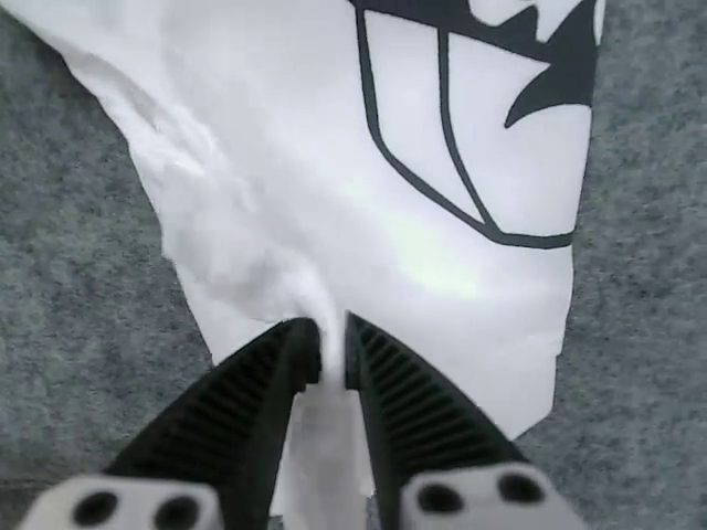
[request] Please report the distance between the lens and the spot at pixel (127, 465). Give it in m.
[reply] 0.082 m
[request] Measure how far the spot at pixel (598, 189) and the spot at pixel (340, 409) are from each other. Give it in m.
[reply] 0.098 m
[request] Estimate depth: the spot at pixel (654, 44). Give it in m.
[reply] 0.128 m
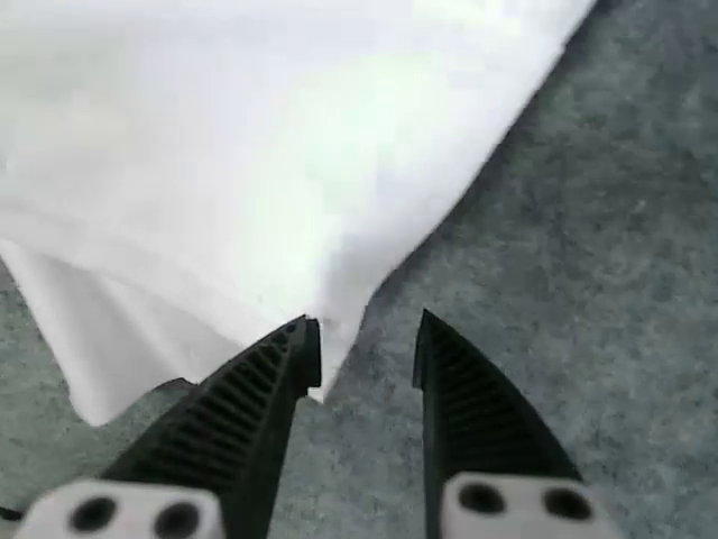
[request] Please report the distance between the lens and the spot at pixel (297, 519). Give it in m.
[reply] 0.214 m
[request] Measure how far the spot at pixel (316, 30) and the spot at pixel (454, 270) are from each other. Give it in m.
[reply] 0.079 m
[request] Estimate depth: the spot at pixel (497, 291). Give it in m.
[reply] 0.162 m
